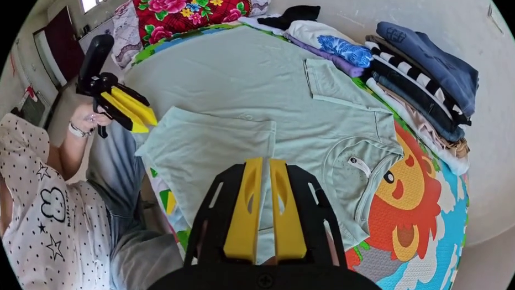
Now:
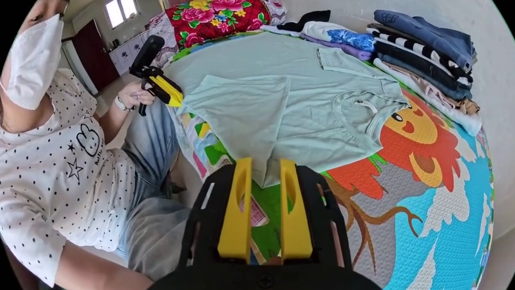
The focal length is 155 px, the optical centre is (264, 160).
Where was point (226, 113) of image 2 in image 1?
[195, 181]
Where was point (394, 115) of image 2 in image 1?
[387, 174]
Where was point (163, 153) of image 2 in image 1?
[131, 177]
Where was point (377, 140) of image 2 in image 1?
[365, 223]
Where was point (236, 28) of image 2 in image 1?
[210, 20]
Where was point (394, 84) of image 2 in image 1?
[388, 118]
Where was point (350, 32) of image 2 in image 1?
[345, 43]
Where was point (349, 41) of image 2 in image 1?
[343, 54]
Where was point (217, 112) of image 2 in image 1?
[185, 177]
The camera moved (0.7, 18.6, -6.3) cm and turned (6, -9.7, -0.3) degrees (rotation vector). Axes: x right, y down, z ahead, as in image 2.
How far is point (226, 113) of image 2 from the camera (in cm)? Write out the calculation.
Same point in image 1: (195, 181)
Lens distortion: too large to triangulate
Estimated depth ≈ 36.2 cm
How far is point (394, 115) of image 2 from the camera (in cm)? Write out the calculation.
Same point in image 1: (387, 174)
Lens distortion: too large to triangulate
Estimated depth ≈ 32.0 cm
